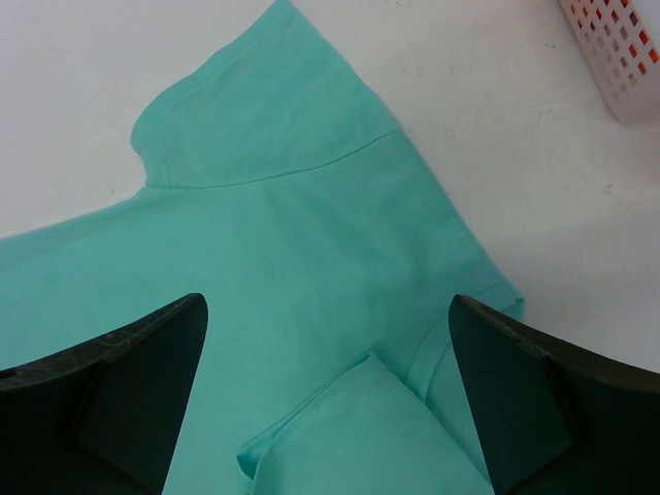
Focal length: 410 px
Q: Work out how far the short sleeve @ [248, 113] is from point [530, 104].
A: 19.5 centimeters.
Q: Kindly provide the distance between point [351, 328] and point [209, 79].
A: 20.8 centimeters.
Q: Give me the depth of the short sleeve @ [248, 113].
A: 29.4 centimeters.
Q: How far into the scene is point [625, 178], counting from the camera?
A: 25.6 centimeters.
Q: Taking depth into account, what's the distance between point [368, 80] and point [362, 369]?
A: 19.8 centimeters.
